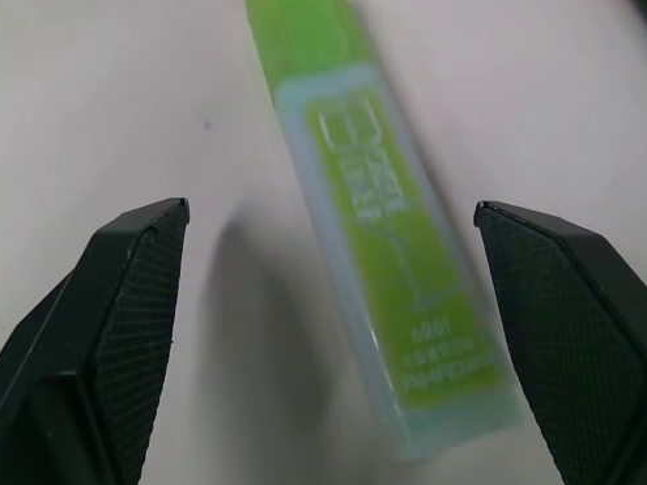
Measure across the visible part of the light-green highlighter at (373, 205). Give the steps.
Real span ≈ 2.6 cm
Endpoints: (314, 225), (433, 186)
Apparent span = √((433 − 314)² + (225 − 186)²) = 125 px
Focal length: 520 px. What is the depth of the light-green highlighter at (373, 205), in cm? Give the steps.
Depth = focal length × real span / apparent span = 520 × 2.6 / 125 = 10.8 cm
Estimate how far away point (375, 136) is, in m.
0.11
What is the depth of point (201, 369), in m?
0.10
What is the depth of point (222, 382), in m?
0.10
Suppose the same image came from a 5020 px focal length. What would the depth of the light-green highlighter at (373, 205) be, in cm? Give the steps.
Depth = focal length × real span / apparent span = 5020 × 2.6 / 125 = 104.4 cm
